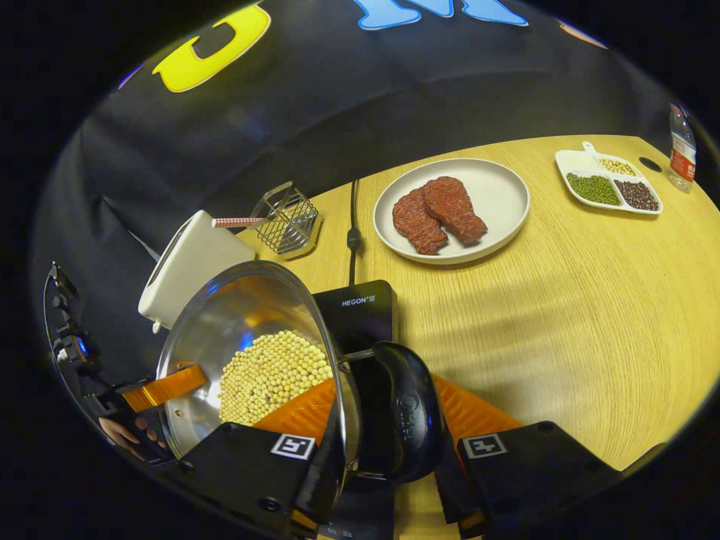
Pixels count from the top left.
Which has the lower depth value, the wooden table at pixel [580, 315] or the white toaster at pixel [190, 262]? The wooden table
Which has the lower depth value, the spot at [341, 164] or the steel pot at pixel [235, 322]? The steel pot at pixel [235, 322]
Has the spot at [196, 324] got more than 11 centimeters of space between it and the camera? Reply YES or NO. YES
